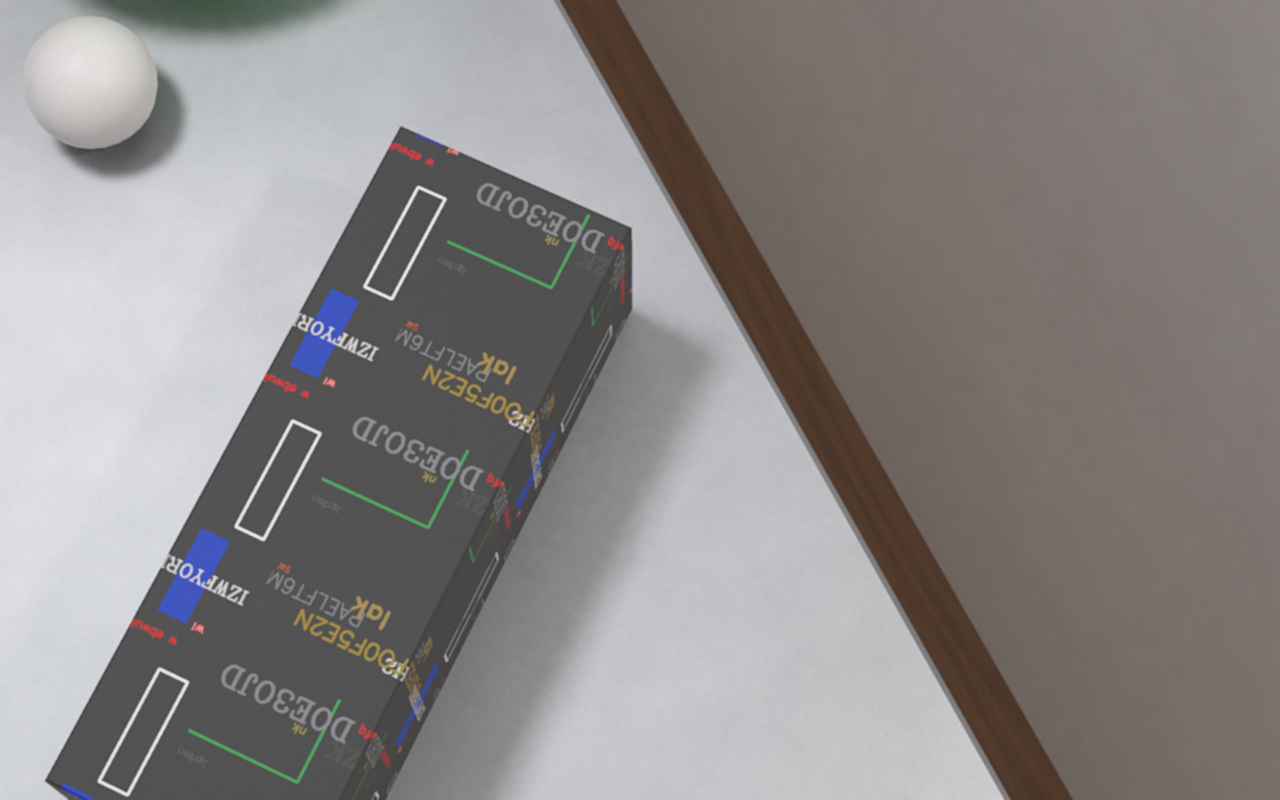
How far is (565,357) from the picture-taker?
28.20 inches

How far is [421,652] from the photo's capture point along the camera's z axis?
698 millimetres

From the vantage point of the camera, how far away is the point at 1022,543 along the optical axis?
4.987 ft

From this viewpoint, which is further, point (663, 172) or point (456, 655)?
point (663, 172)

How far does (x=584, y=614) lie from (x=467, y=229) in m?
0.12

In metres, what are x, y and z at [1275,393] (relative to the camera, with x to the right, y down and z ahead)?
(0.255, -0.003, 1.050)

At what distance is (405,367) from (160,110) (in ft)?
0.50

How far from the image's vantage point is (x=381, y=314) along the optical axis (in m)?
0.72

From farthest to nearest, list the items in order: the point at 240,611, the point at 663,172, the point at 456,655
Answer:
the point at 663,172 → the point at 456,655 → the point at 240,611

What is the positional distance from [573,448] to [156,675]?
0.15m

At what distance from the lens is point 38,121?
31.01 inches

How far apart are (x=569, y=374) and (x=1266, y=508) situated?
1.591ft

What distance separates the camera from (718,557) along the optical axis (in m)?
0.77

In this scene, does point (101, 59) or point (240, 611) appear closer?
point (240, 611)

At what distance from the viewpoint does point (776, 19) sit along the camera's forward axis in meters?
1.49

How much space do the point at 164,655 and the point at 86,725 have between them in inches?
1.06

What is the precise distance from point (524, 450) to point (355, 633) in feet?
0.23

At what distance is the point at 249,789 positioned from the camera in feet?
2.23

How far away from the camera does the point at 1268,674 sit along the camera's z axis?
1218mm

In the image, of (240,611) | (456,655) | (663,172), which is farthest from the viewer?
(663,172)

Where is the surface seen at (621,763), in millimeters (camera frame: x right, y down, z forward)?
(-5, 104, 750)

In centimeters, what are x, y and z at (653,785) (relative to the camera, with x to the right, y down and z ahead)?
(0.4, 11.0, 74.8)

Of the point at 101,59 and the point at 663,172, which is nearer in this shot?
the point at 101,59
